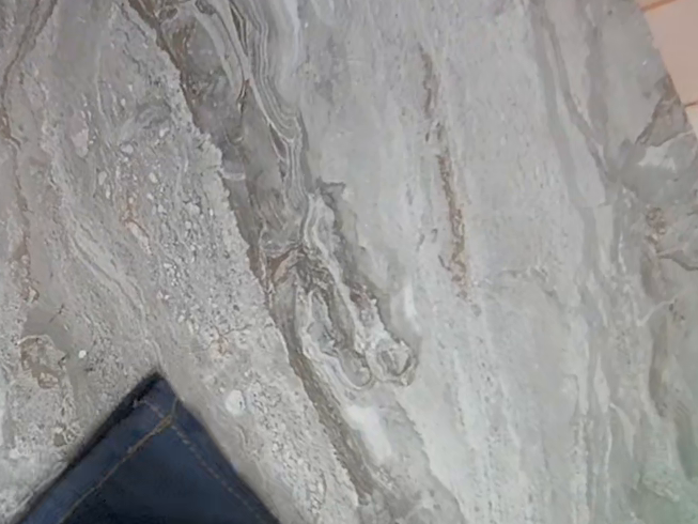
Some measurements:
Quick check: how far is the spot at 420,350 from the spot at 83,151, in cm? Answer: Approximately 20.3 centimetres
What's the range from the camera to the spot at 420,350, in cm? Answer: Approximately 40.0 centimetres
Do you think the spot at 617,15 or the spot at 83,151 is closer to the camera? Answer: The spot at 83,151
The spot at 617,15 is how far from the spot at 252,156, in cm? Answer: Approximately 29.3 centimetres
